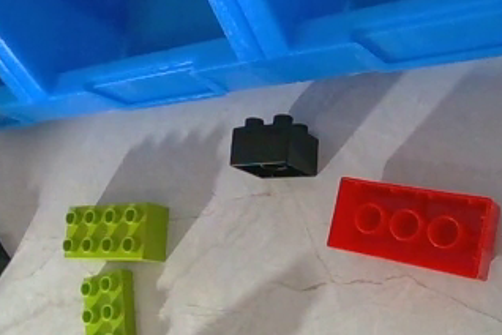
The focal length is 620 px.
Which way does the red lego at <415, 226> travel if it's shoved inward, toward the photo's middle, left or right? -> left
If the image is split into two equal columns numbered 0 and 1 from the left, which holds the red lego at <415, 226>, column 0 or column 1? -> column 1
